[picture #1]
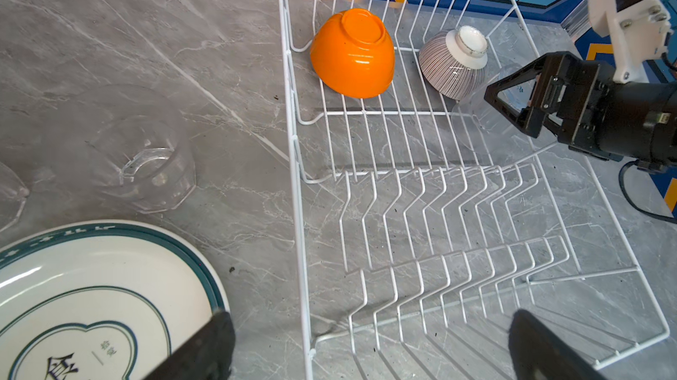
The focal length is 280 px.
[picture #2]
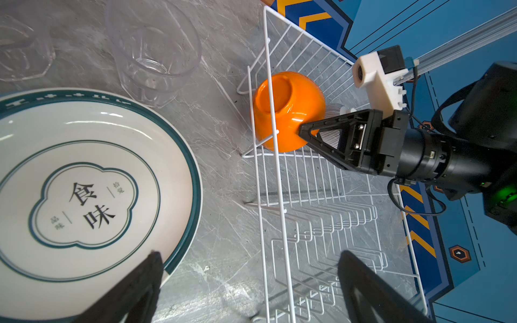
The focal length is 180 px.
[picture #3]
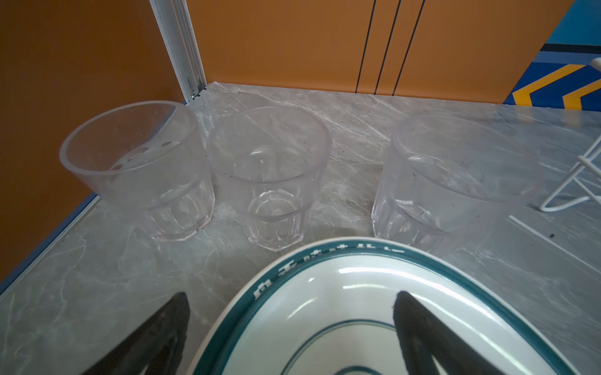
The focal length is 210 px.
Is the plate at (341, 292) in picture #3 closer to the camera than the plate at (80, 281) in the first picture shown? yes
